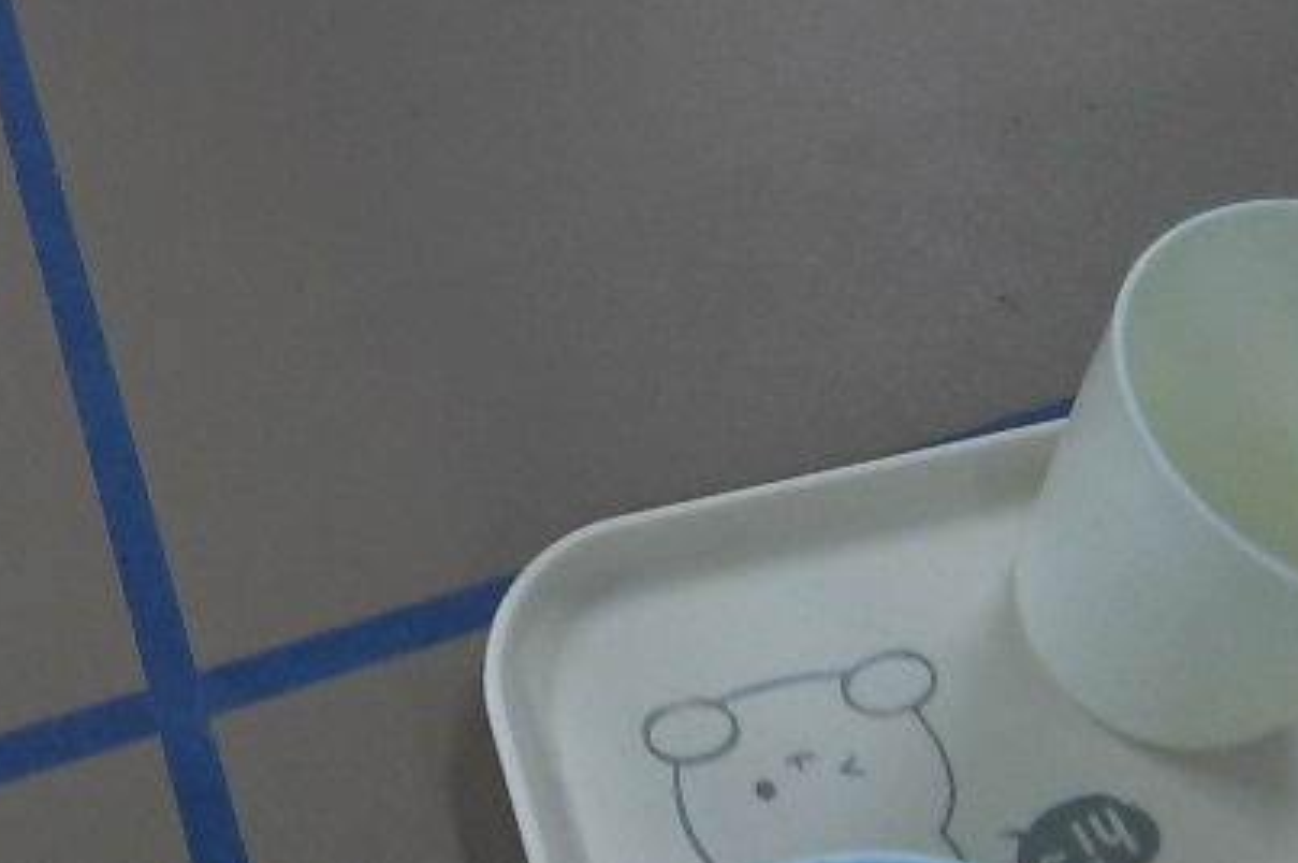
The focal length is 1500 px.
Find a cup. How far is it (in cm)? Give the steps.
Location: (1231, 378)
Endpoints: (1254, 204), (1254, 735)
Apparent size = 735 - 204 = 531 px
Physical size: about 9.4 cm
Distance from the camera = focal length * physical size / apparent size = 1500 * 9.4 / 531 = 26.6 cm
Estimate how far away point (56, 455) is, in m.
0.322
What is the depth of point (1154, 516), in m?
0.229
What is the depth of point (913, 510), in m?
0.310
